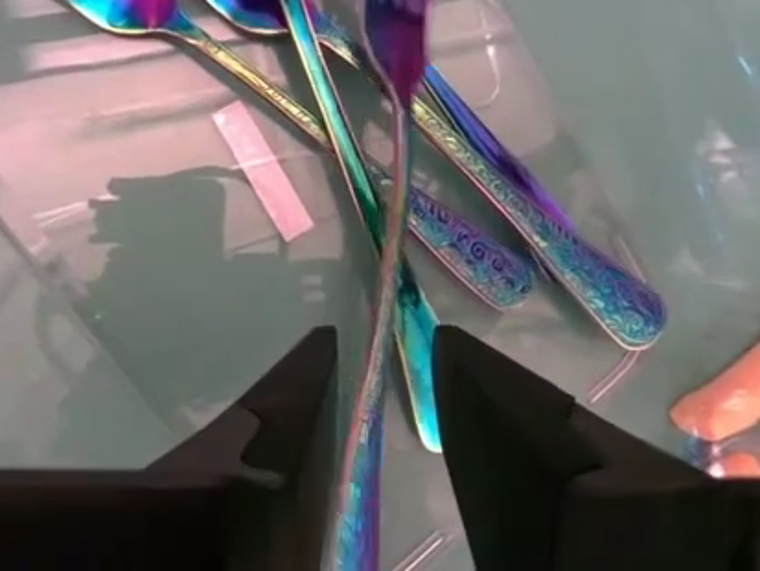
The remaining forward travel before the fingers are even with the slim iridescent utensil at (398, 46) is 6.4 cm.
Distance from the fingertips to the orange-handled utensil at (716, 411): 15.6 cm.
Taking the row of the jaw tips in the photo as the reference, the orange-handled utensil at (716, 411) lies below it.
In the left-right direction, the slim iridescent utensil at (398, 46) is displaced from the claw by 0.8 cm right.
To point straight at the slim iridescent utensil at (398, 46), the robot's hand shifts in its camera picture up.
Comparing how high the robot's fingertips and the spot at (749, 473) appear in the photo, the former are higher.
